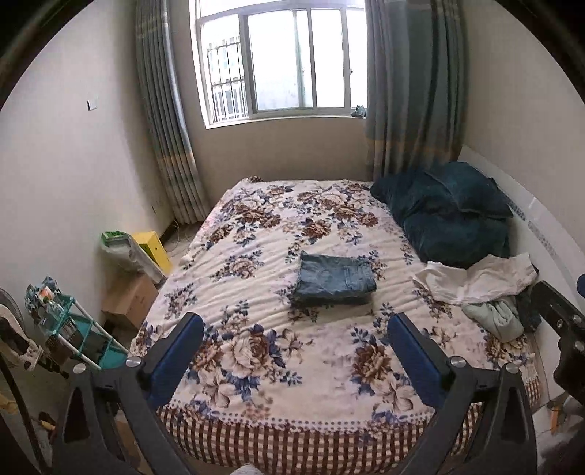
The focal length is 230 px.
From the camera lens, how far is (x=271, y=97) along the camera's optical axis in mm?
1765

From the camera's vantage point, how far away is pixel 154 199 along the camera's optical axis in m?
2.027

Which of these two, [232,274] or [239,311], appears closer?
[239,311]

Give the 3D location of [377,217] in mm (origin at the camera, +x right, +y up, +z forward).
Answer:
(546, 200, 1396)

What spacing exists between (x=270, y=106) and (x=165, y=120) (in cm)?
102.6

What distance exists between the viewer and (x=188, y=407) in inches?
23.08

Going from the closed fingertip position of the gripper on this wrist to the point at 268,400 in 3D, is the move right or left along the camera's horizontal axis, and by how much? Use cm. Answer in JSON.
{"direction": "left", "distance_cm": 8.7}

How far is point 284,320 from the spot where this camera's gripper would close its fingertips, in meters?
0.798

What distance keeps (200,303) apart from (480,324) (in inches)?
52.69

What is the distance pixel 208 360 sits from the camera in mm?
745

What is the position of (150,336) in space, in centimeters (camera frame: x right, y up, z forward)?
(-68.5, -42.4, 84.8)

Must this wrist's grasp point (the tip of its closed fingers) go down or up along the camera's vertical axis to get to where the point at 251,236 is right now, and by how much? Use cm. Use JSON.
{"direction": "up", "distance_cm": 10.3}

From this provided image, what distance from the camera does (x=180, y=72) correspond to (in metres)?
1.443

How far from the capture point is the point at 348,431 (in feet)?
1.706

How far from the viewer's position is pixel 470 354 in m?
0.645

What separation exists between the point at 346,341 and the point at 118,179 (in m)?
2.143

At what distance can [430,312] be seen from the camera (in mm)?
847

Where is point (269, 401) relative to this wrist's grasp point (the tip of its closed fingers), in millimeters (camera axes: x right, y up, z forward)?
(-85, -483, 495)

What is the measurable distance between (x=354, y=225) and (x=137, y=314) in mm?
1698

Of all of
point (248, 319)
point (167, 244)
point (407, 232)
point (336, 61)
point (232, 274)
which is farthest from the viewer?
point (167, 244)

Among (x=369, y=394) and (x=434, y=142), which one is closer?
(x=369, y=394)

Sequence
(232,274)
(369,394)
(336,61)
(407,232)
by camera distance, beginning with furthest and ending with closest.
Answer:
(336,61)
(407,232)
(232,274)
(369,394)

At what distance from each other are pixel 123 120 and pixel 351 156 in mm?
2194

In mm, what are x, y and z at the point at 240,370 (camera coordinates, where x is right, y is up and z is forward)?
(-199, -451, 721)

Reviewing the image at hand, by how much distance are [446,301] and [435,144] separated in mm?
1476

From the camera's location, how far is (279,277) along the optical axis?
3.489 feet

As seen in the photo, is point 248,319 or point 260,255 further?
point 260,255
